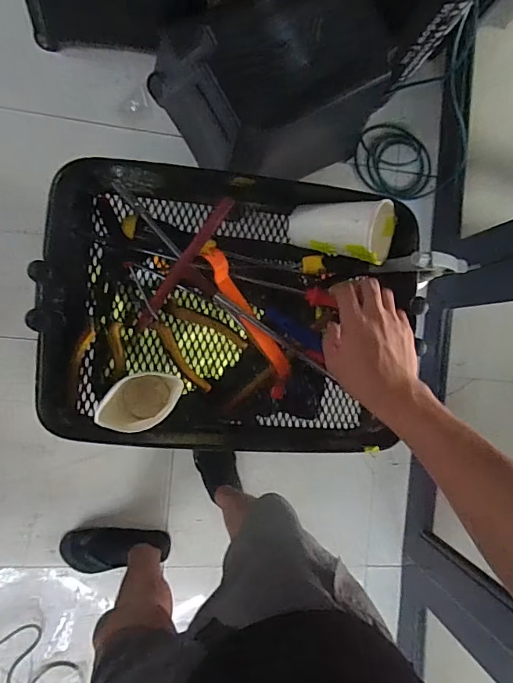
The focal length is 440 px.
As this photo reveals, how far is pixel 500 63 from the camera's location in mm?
1361

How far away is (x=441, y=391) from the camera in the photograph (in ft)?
4.114

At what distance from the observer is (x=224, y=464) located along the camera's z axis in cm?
121.4

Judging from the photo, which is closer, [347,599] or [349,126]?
[347,599]

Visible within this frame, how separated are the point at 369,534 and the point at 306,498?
8.46 inches

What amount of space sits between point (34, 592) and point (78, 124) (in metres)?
1.161

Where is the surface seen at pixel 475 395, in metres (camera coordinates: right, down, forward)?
(0.667, 0.165, 1.352)

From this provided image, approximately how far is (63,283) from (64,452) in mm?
819

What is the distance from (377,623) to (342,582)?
0.170 feet

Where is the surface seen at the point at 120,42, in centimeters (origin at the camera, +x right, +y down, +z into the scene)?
(-37.4, -82.1, 122.0)

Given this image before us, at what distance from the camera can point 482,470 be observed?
37.7cm

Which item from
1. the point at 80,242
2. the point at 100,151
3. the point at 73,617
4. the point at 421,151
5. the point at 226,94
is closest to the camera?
the point at 80,242

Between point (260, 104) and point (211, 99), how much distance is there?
10.9cm

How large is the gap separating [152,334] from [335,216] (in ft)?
0.882

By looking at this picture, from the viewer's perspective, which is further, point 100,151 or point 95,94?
point 95,94

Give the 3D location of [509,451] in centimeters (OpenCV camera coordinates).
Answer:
(77.2, 33.5, 135.7)

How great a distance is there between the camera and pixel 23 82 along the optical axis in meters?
1.215

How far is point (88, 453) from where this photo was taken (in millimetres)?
1227

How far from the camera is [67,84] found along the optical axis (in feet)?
4.042

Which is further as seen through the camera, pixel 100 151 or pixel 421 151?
pixel 421 151

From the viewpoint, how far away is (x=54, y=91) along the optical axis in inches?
48.35

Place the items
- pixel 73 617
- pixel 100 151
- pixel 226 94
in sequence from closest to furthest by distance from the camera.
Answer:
1. pixel 226 94
2. pixel 100 151
3. pixel 73 617

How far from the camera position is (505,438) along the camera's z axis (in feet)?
4.385
